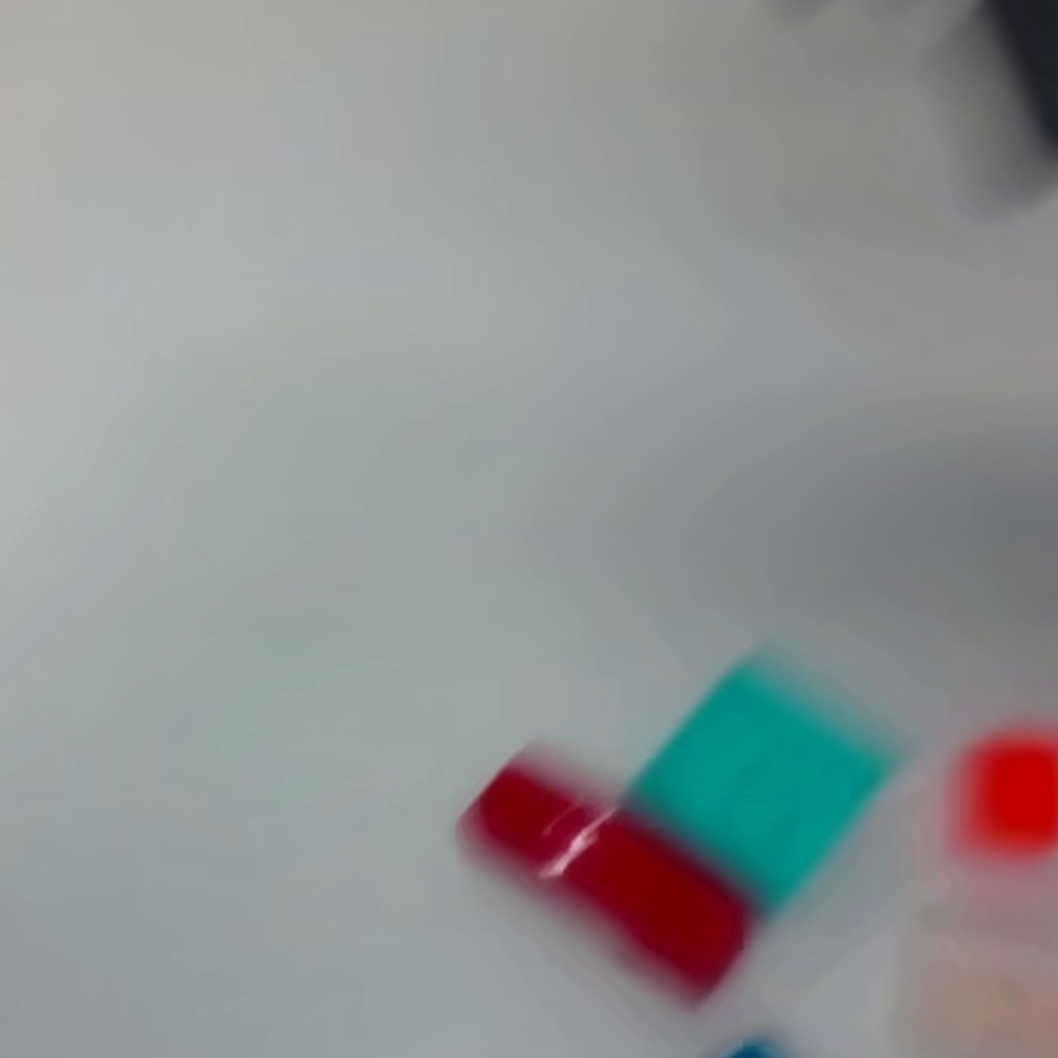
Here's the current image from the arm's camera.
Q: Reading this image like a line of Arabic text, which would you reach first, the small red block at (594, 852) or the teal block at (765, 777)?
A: the teal block
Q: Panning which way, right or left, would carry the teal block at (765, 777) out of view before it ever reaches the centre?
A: left
